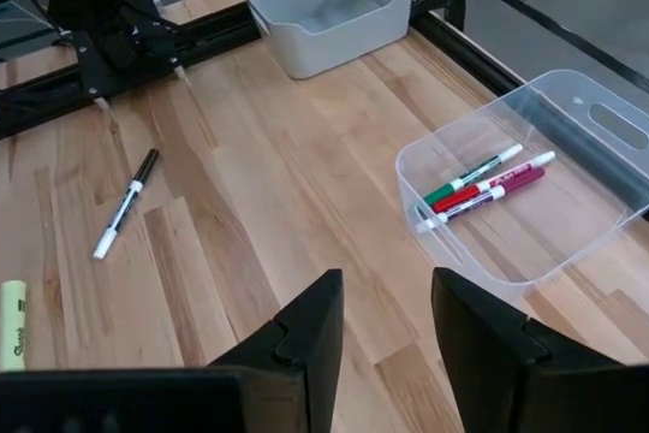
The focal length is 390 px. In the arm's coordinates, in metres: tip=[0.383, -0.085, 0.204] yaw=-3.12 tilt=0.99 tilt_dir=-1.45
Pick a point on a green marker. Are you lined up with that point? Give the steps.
Green marker: at (493, 162)
Where the gripper would land if lowered vertically: (412, 414)
Offset right in the picture ≈ 0.096 m
Offset up in the picture ≈ 0.217 m
Picture right, in the arm's axes = (cos(yaw), sin(yaw)) = (cos(-3.12), sin(-3.12)) = (-1.000, -0.022)
Picture up, in the arm's axes = (-sin(yaw), cos(yaw)) = (0.022, -1.000)
Move = offset right × picture right + offset up × picture up = 0.096 × (-1.000, -0.022) + 0.217 × (0.022, -1.000) = (-0.091, -0.219) m
Goal = tip + move = (0.383, -0.085) + (-0.091, -0.219) = (0.292, -0.304) m
Length of the move = √((-0.091)² + (-0.219)²) = 0.237 m
Lined up (within 0.02 m)? 0.237 ≥ 0.02, so no
